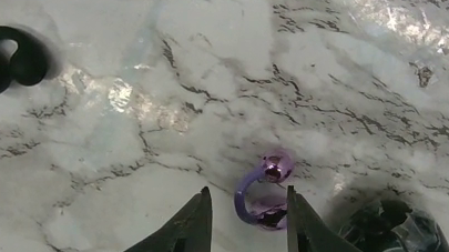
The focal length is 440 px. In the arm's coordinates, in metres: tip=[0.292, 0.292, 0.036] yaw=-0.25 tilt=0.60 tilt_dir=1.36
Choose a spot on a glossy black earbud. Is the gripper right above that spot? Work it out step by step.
Glossy black earbud: pixel (396, 229)
Spot straight below the gripper: (251, 185)
Error right in the picture ≈ 0.051 m
Error up in the picture ≈ -0.009 m
Picture right, in the arm's axes = (cos(yaw), sin(yaw)) = (cos(-0.25), sin(-0.25)) = (0.969, -0.247)
Picture up, in the arm's axes = (-sin(yaw), cos(yaw)) = (0.247, 0.969)
Move = error right · picture right + error up · picture up = 0.051 · (0.969, -0.247) + (-0.009) · (0.247, 0.969) = (0.047, -0.021) m
New position = tip + move = (0.292, 0.292) + (0.047, -0.021) = (0.339, 0.271) m
Distance to move = √(0.047² + (-0.021)²) = 0.051 m
Lined up (within 0.02 m)? 0.051 ≥ 0.02, so no
